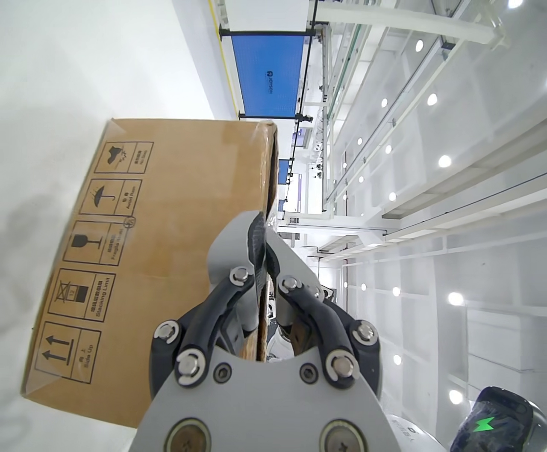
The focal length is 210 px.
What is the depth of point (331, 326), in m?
0.071
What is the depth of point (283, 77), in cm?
292.0
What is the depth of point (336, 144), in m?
7.508
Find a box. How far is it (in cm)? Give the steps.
Location: (164, 185)
Edge pixels: (87, 416), (207, 121)
Size in pixels = √((207 - 87)² + (416 - 121)²) = 318 px
True size ≈ 23.5 cm
Distance = focal length × true size / size in pixels = 210 × 23.5 / 318 = 15.5 cm
